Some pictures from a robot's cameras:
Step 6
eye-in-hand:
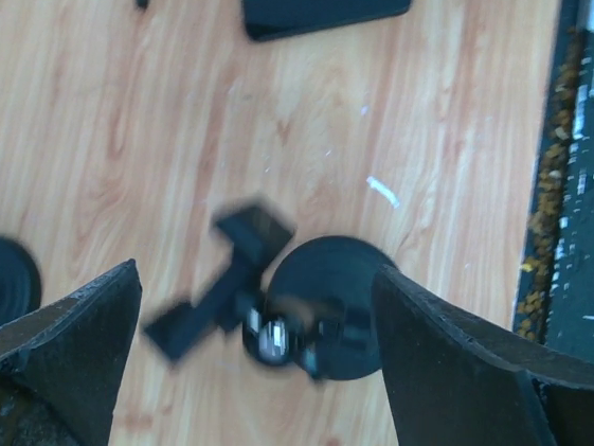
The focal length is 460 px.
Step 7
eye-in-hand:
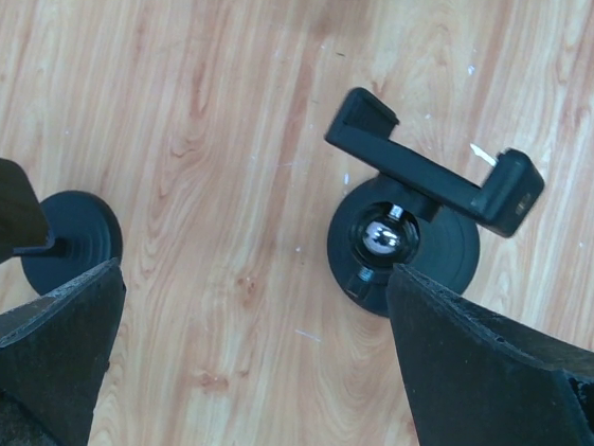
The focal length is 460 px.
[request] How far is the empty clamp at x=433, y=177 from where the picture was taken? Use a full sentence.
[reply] The range from the camera to the empty clamp at x=433, y=177 is 15.6 cm.
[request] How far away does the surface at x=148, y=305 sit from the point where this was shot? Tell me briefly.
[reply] The surface at x=148, y=305 sits 41.6 cm from the camera.
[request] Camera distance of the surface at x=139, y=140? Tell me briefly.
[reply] The surface at x=139, y=140 sits 42.8 cm from the camera.
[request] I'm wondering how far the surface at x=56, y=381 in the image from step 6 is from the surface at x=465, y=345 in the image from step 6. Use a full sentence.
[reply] The surface at x=56, y=381 in the image from step 6 lies at a distance from the surface at x=465, y=345 in the image from step 6 of about 7.7 cm.
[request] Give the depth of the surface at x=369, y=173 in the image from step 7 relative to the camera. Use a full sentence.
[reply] The surface at x=369, y=173 in the image from step 7 appears at a camera distance of 37.7 cm.
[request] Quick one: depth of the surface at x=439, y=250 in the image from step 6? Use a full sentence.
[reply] From the lens, the surface at x=439, y=250 in the image from step 6 is about 37.3 cm away.
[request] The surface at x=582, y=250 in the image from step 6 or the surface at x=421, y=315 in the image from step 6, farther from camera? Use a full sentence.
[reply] Of the surface at x=582, y=250 in the image from step 6 and the surface at x=421, y=315 in the image from step 6, the one with the larger depth is the surface at x=582, y=250 in the image from step 6.
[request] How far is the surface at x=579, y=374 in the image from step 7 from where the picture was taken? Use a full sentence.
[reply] The distance from the camera to the surface at x=579, y=374 in the image from step 7 is 7.0 cm.
